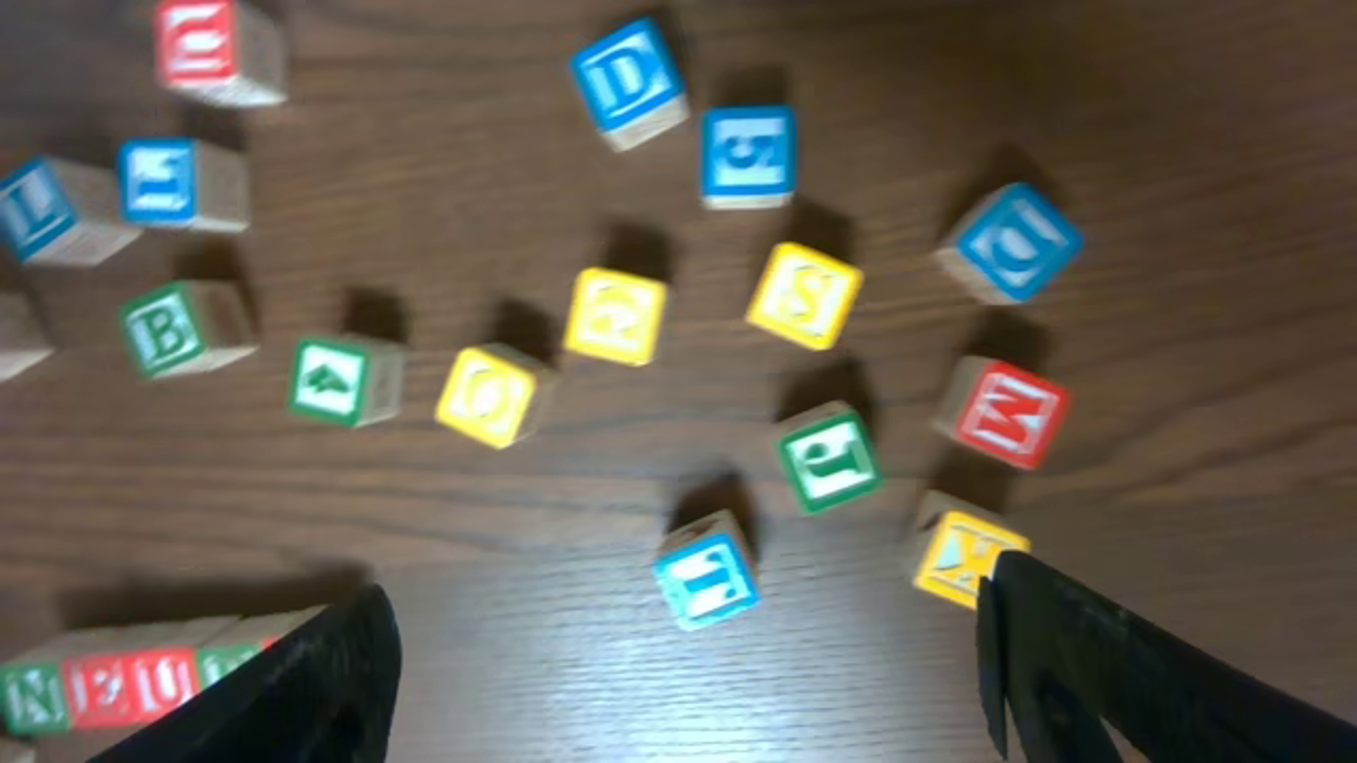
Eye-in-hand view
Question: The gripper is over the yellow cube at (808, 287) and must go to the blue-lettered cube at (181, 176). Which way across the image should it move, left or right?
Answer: left

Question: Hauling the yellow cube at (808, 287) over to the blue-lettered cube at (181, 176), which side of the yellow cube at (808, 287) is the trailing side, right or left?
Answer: right

